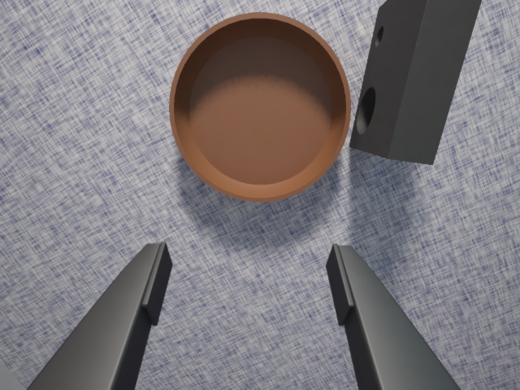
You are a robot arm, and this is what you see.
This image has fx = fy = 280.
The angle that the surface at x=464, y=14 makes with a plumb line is 90°.
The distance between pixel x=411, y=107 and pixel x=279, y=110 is 4 in.
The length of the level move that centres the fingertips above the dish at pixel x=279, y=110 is 2 in.
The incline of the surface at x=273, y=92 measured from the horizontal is 0°.
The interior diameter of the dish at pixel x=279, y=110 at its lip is 5 in.
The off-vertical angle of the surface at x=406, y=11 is 0°.
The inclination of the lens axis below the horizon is 75°.
